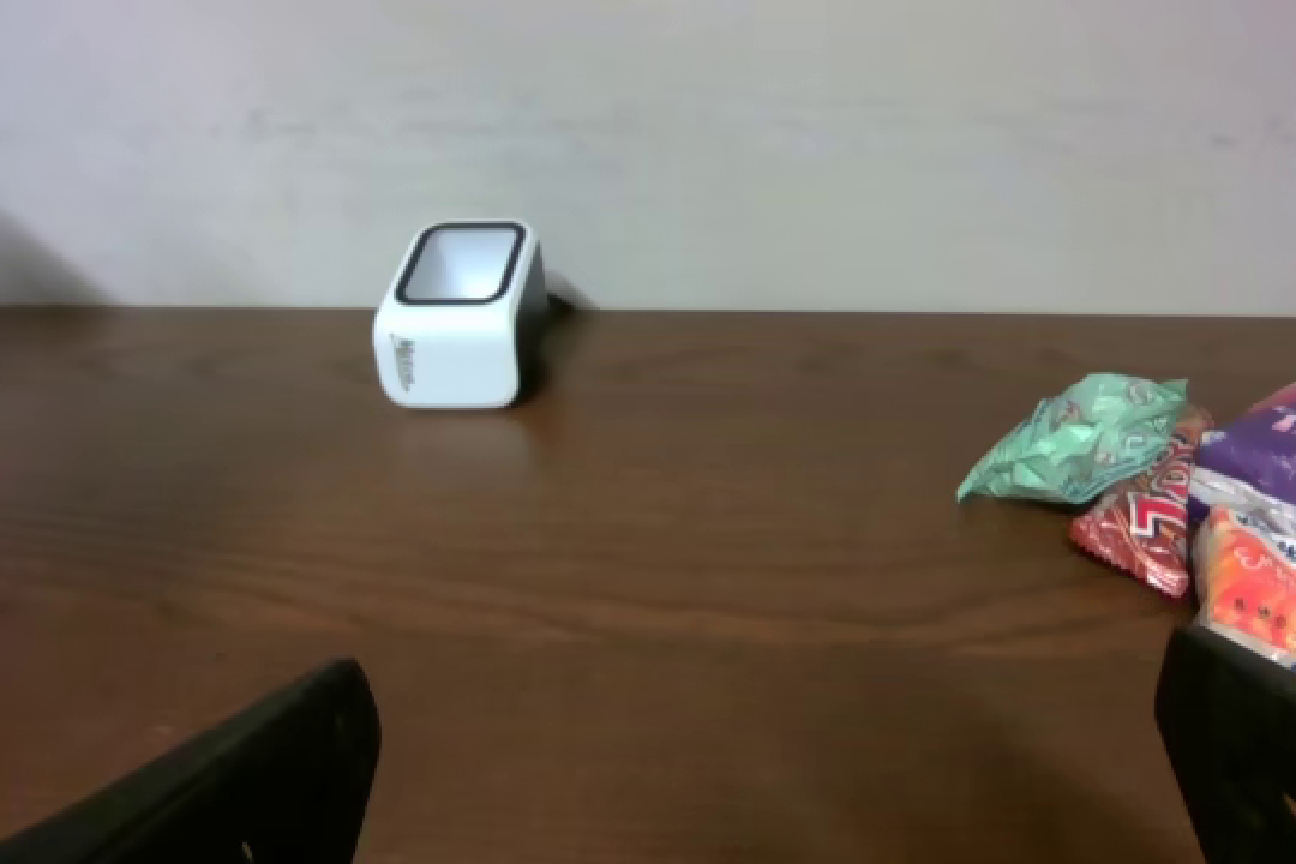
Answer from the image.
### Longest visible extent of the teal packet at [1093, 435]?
about 11.3 cm

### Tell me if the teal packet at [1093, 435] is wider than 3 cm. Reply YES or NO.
YES

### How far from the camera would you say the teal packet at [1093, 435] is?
about 37.1 cm

